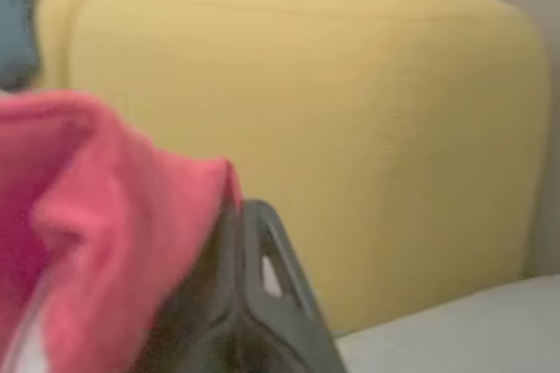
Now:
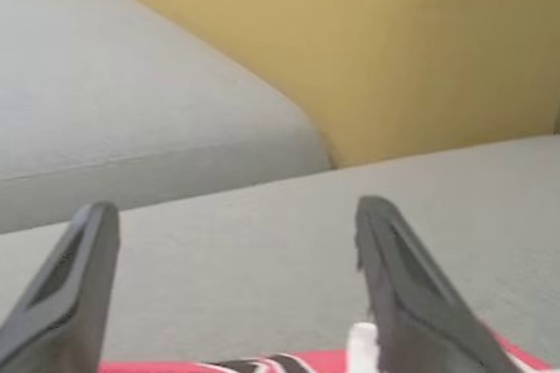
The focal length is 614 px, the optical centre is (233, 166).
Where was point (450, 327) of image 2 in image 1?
on the gripper
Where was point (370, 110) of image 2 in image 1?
[346, 270]
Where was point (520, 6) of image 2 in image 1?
[474, 164]
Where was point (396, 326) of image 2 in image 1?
on the gripper
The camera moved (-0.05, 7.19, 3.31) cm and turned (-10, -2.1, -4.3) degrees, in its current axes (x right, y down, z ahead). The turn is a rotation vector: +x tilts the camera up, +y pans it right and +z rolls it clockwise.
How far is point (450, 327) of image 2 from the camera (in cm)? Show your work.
In image 1: it moves with the camera, so can't triangulate
Estimated depth ≈ 7.5 cm
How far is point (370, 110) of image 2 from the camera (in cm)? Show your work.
In image 1: (346, 270)
Lens distortion: small
Corrected for the turn = (346, 270) rotated by (10, 2.1, 4.3) degrees = (363, 171)
Parallax in y = 171 − 110 = 61 px
Pixels from centre = 171 − 166 = 5 px
Depth = (focal length × move down − pixels from centre × move ahead) / parallax = (614 × 7.19 − 5 × 3.31) / 61 = (4414.66 − 16.55) / 61 = 4398.11 / 61 = 72.1 cm
